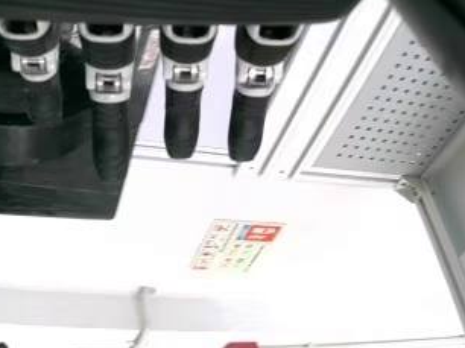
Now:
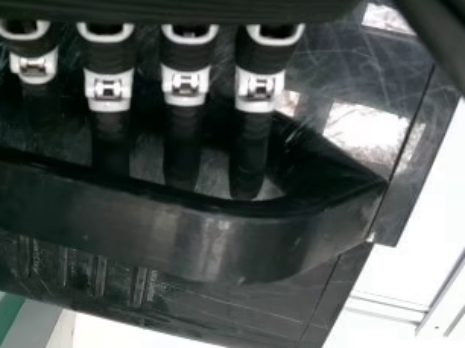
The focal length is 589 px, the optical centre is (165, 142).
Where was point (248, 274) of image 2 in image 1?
[43, 158]
